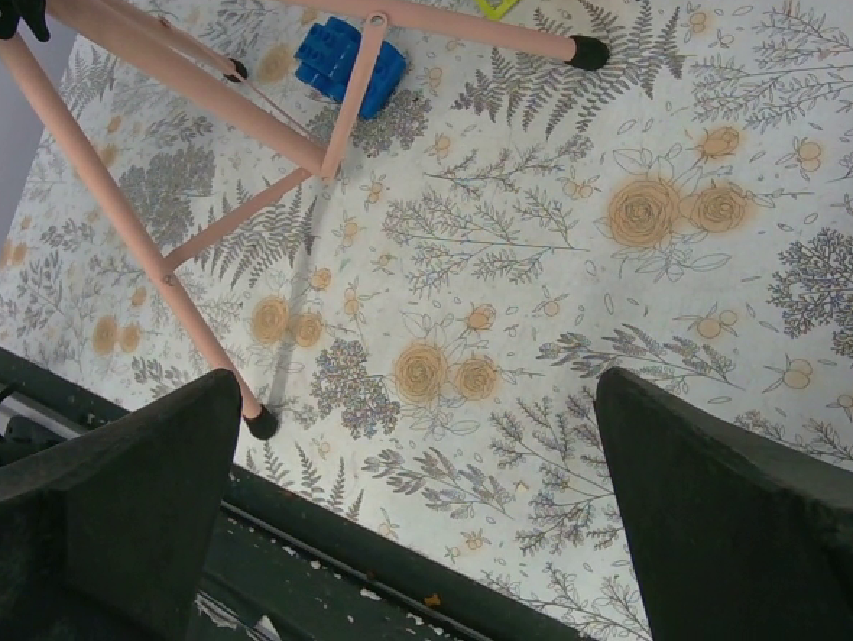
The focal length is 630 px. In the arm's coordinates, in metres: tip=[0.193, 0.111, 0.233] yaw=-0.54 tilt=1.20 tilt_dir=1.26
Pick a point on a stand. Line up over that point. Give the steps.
Stand: pixel (136, 36)
Going straight down, the gripper lands at: (638, 426)
Error right in the picture ≈ -0.192 m
Error up in the picture ≈ 0.195 m
Picture right, in the arm's axes = (cos(yaw), sin(yaw)) = (cos(-0.54), sin(-0.54)) = (0.858, -0.514)
Picture up, in the arm's axes = (-sin(yaw), cos(yaw)) = (0.514, 0.858)
Move = error right × picture right + error up × picture up = -0.192 × (0.858, -0.514) + 0.195 × (0.514, 0.858) = (-0.065, 0.266) m
New position = tip + move = (0.193, 0.111) + (-0.065, 0.266) = (0.128, 0.377) m
Distance to move = √((-0.065)² + 0.266²) = 0.274 m
Already lined up (within 0.02 m)? 0.274 ≥ 0.02, so no
